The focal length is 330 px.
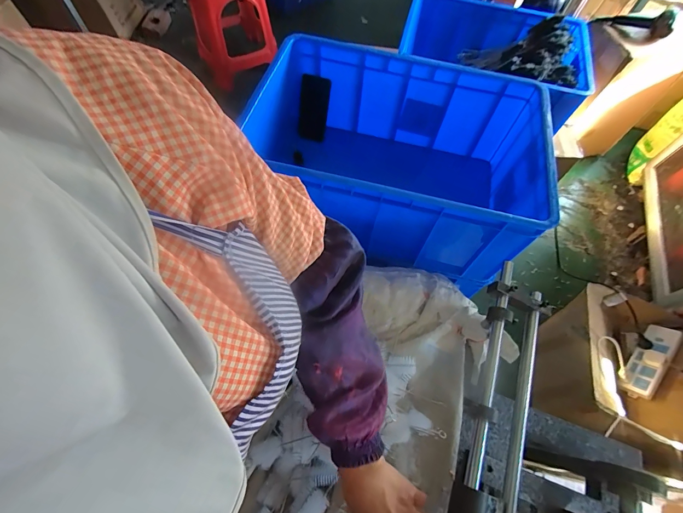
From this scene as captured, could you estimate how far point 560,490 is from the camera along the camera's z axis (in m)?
0.466

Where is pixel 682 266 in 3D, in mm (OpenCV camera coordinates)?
(1156, 32, 1122)

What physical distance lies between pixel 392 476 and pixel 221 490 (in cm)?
25.3

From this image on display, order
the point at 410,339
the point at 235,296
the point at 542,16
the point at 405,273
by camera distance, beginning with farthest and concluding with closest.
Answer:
the point at 542,16 > the point at 405,273 > the point at 410,339 > the point at 235,296

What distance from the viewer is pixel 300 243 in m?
0.312

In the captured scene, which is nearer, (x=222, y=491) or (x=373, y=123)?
(x=222, y=491)

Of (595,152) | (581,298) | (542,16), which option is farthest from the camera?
(595,152)

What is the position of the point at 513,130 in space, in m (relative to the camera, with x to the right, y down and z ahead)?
(0.440, -0.323, 0.849)

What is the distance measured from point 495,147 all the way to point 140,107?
931 mm

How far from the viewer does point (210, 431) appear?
189mm

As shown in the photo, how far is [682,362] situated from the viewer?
37.08 inches

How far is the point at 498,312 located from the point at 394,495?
268 mm

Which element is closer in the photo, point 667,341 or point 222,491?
point 222,491

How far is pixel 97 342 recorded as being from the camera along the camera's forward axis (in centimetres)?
12.1

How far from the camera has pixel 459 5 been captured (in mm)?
1272

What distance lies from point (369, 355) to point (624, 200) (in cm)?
180.2

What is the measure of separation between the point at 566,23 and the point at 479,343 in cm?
125.5

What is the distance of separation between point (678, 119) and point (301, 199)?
76.99 inches

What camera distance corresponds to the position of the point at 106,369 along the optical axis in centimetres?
12.6

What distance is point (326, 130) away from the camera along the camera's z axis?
1.003m

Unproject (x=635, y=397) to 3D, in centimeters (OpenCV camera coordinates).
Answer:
(85.5, 41.0, 96.3)

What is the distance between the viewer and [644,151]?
1.610 m

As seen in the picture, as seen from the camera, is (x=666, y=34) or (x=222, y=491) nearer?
(x=222, y=491)
